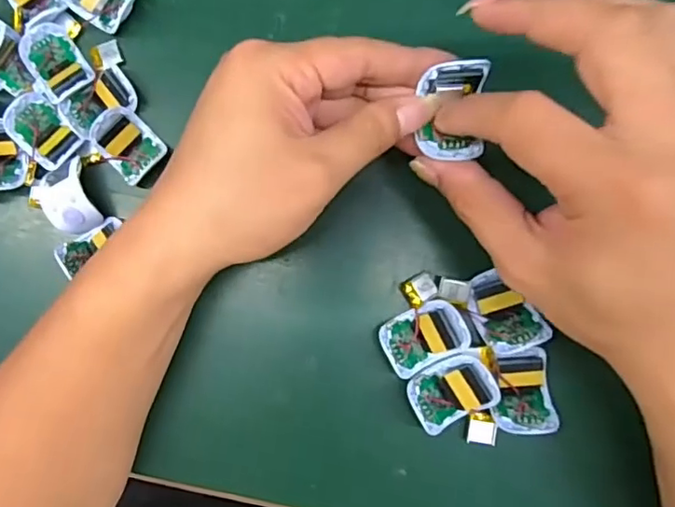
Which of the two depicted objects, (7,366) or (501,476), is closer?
(7,366)

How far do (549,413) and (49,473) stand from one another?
9.63 inches

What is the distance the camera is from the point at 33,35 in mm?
289

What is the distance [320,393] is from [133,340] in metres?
0.130

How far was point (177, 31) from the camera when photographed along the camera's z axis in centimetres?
31.9

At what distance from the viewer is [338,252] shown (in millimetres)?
335

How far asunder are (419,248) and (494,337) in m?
0.061

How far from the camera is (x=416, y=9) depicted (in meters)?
0.329

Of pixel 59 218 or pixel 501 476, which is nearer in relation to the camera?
pixel 59 218

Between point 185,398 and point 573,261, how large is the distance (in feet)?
0.680

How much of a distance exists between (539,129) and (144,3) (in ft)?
0.738

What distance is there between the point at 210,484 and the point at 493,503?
15.3 cm

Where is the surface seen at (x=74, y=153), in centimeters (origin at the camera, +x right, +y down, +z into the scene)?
(-14.8, -5.6, 29.8)

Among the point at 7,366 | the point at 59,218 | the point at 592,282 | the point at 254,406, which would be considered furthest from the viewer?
the point at 254,406

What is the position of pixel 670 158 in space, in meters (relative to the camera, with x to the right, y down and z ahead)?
(0.106, -0.031, 0.214)

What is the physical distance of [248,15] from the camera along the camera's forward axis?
1.050 feet

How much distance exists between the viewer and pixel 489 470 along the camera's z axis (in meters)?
0.328

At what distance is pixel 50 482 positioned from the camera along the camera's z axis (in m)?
0.234

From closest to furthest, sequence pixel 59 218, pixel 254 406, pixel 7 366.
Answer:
pixel 7 366 → pixel 59 218 → pixel 254 406

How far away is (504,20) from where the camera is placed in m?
0.235

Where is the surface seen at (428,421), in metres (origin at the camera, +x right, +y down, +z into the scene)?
(0.043, 0.087, 0.310)

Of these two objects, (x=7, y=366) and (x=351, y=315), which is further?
(x=351, y=315)

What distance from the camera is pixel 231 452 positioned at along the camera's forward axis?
1.050ft
